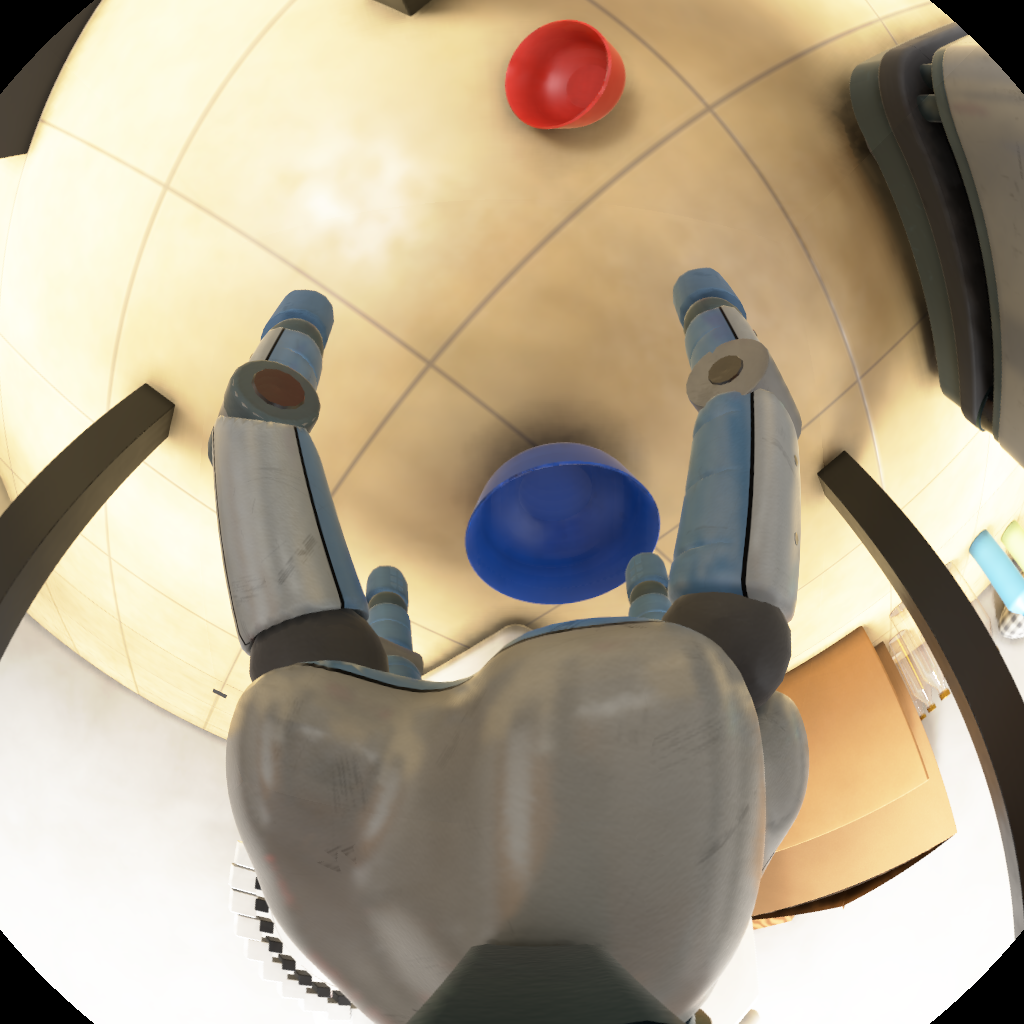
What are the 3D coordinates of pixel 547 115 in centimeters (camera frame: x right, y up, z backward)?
(2.6, 29.0, -18.7)

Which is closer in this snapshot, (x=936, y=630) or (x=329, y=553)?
(x=329, y=553)

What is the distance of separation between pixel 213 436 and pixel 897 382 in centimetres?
63.0

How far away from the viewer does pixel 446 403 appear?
0.356 meters

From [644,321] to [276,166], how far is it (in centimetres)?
34.8

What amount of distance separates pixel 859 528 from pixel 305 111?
0.689 metres

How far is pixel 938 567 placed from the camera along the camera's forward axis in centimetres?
23.4

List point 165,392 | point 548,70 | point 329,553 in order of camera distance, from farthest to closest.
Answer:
point 165,392 > point 548,70 > point 329,553

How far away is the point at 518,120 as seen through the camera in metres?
0.196

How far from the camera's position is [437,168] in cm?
22.0

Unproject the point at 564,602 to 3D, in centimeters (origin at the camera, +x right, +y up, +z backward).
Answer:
(5.6, -9.6, -41.4)

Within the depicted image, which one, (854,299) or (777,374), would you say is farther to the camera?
(854,299)

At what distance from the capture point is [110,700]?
0.919 m

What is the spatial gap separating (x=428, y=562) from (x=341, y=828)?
1.545ft

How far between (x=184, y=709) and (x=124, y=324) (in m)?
1.516

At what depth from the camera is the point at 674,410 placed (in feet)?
1.192

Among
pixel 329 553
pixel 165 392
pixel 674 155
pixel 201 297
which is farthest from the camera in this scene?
pixel 165 392

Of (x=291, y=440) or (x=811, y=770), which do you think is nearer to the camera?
(x=291, y=440)

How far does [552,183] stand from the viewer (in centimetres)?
23.2

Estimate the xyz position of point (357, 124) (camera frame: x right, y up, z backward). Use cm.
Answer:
(-11.9, 29.9, -18.6)

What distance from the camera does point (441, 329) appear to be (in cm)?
31.0

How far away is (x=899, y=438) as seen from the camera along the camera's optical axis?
373 mm

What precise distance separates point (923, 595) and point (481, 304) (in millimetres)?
509
